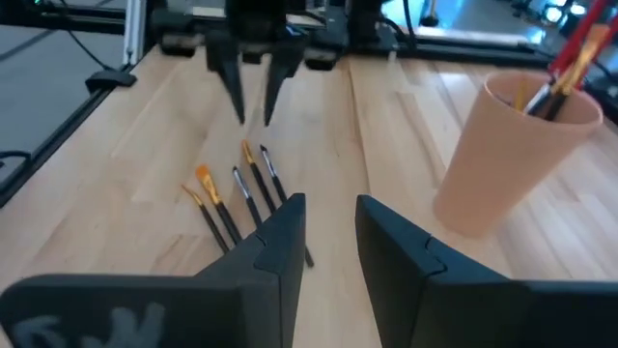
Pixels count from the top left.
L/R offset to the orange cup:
right 13 centimeters
